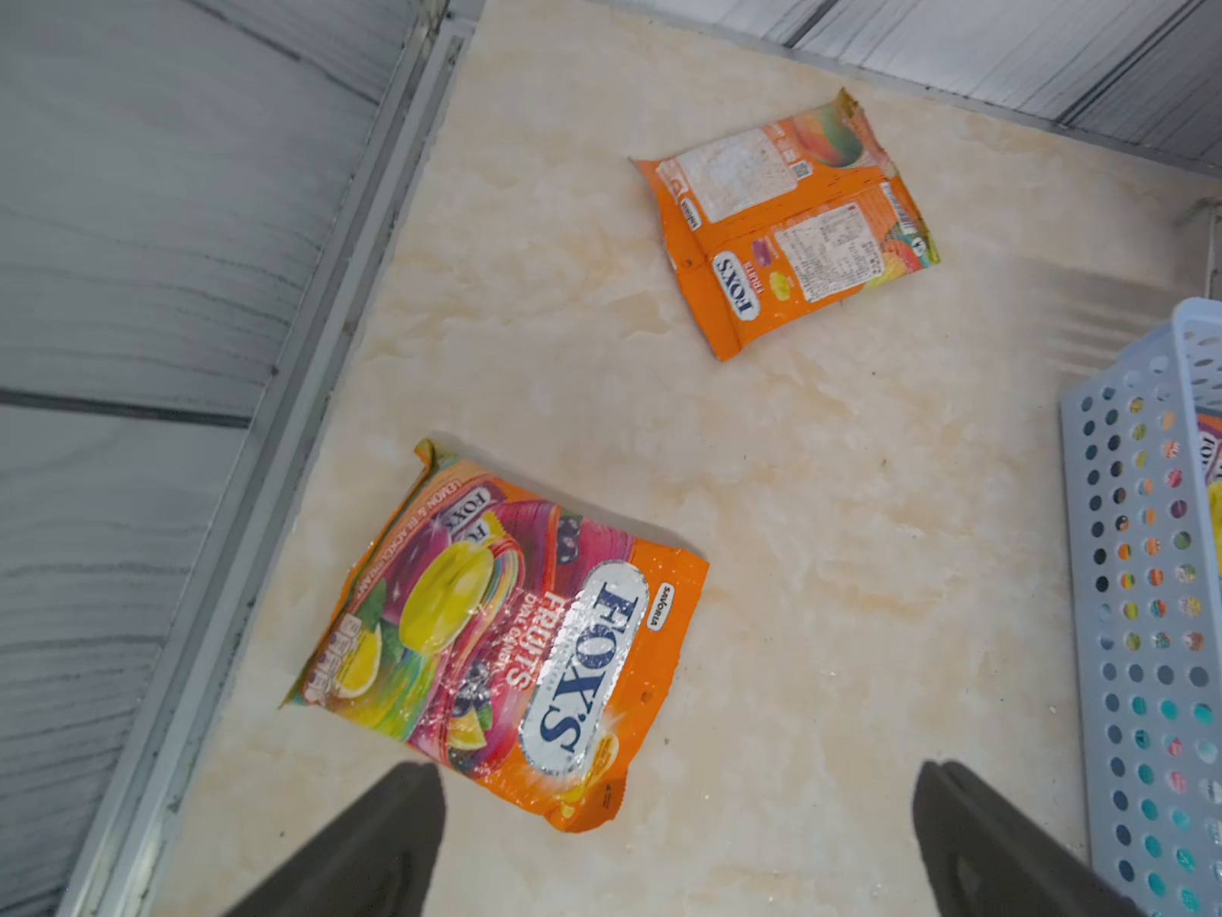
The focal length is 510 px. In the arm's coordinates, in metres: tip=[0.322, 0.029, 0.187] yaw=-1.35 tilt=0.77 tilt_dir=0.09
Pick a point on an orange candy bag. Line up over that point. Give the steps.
Orange candy bag: pixel (500, 647)
Going straight down, the gripper lands at: (622, 694)
Error right in the picture ~ -0.058 m
Error up in the picture ~ 0.021 m
Picture right, in the arm's axes = (cos(yaw), sin(yaw)) = (cos(-1.35), sin(-1.35)) = (0.219, -0.976)
Picture up, in the arm's axes = (-sin(yaw), cos(yaw)) = (0.976, 0.219)
Move = error right * picture right + error up * picture up = -0.058 * (0.219, -0.976) + 0.021 * (0.976, 0.219) = (0.008, 0.061) m
Target = tip + move = (0.322, 0.029) + (0.008, 0.061) = (0.330, 0.090) m
Length of the move = sqrt(0.008**2 + 0.061**2) = 0.062 m
Lined up already (within 0.02 m)? 0.062 >= 0.02, so no
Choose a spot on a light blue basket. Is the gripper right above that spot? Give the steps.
Light blue basket: pixel (1162, 685)
Going straight down, the gripper lands at: (622, 694)
Error right in the picture ~ 0.250 m
Error up in the picture ~ 0.003 m
Picture right, in the arm's axes = (cos(yaw), sin(yaw)) = (cos(-1.35), sin(-1.35)) = (0.219, -0.976)
Picture up, in the arm's axes = (-sin(yaw), cos(yaw)) = (0.976, 0.219)
Move = error right * picture right + error up * picture up = 0.250 * (0.219, -0.976) + 0.003 * (0.976, 0.219) = (0.058, -0.243) m
Target = tip + move = (0.322, 0.029) + (0.058, -0.243) = (0.380, -0.214) m
Length of the move = sqrt(0.058**2 + (-0.243)**2) = 0.250 m
Lined up (within 0.02 m)? 0.250 >= 0.02, so no
